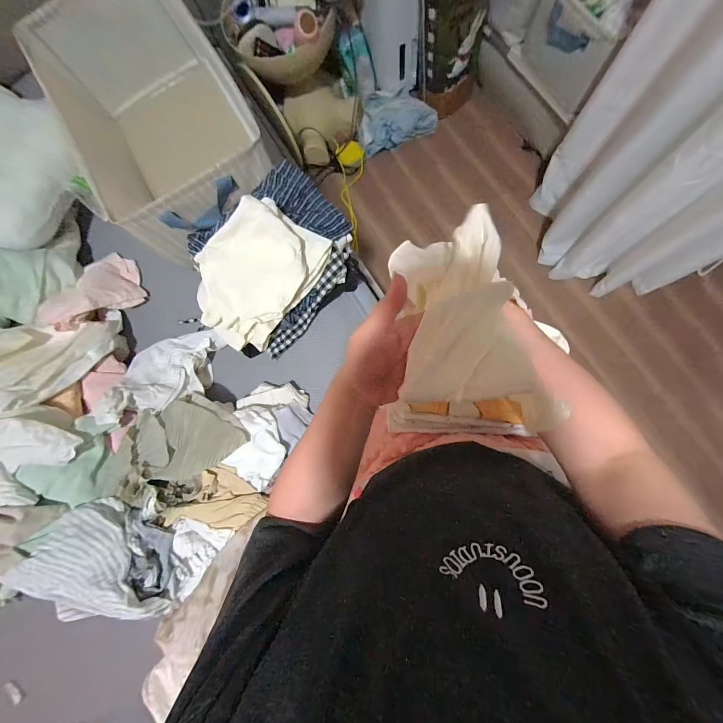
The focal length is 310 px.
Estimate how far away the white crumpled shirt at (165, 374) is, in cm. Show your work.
Edges: (91, 408), (212, 360)
True size ≈ 25.1 cm
Size in pixels = √((212 - 91)² + (408 - 360)²) = 130 px
Depth = focal length · true size / size in pixels = 310 · 25.1 / 130 = 59.9 cm
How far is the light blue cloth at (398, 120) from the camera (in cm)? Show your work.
Edges: (360, 124), (437, 124)
True size ≈ 29.6 cm
Size in pixels = 437 - 360 = 77 px
Depth = focal length · true size / size in pixels = 310 · 29.6 / 77 = 119.2 cm
